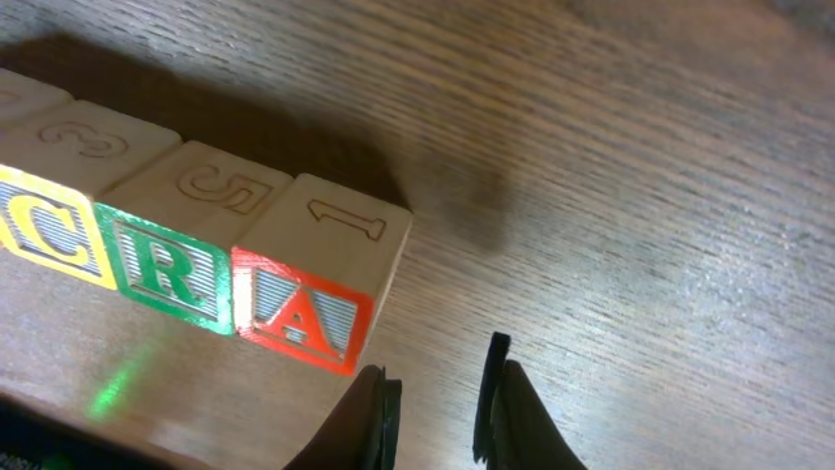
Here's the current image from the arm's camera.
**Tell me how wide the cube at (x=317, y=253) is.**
3.1 cm.

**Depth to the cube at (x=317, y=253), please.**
8.6 cm.

